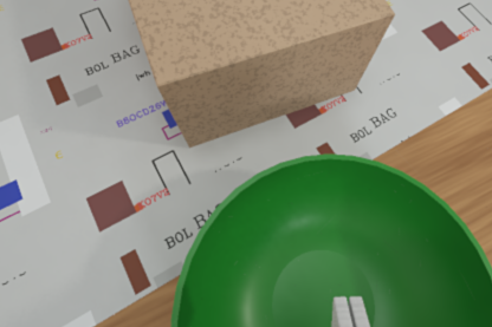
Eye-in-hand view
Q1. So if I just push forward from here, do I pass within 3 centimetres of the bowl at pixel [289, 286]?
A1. nope

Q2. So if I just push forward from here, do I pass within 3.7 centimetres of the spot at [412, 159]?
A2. nope

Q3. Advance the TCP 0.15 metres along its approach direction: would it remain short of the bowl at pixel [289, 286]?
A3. nope

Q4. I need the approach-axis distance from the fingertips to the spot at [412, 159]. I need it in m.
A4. about 0.138 metres

